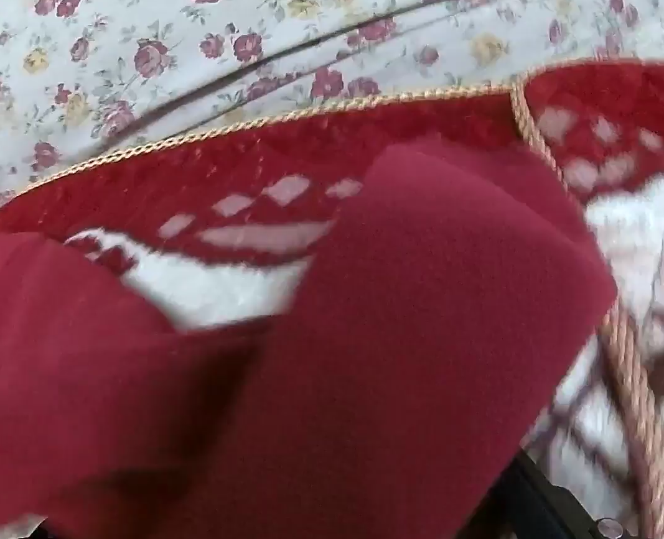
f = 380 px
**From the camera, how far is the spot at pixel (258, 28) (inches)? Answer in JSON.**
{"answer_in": 8.3}

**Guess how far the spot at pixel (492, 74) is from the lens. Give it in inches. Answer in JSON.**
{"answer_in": 9.2}

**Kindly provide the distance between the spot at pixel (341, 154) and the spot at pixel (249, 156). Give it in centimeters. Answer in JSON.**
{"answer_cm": 5.6}

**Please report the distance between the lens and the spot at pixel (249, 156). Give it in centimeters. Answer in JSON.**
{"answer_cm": 22.2}

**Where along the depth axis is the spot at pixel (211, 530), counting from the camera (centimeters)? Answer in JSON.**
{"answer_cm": 7.1}

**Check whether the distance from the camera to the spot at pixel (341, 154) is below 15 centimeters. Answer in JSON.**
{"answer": false}

